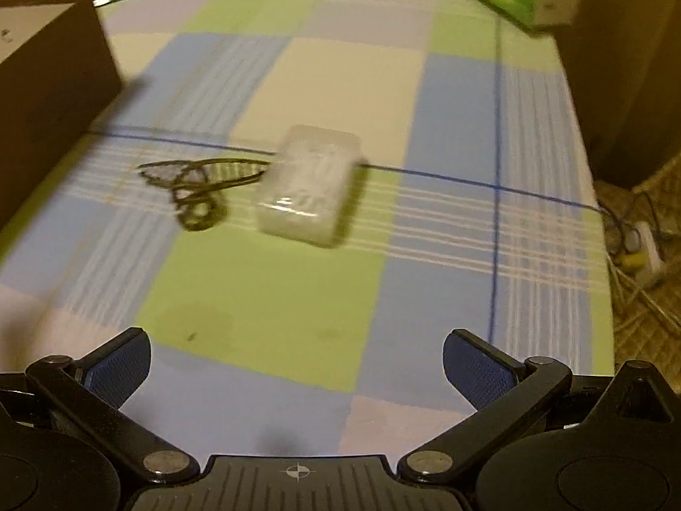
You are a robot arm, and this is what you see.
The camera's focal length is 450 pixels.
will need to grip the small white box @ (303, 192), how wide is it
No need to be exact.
Approx. 6 cm.
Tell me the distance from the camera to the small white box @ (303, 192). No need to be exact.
Approx. 30 cm.
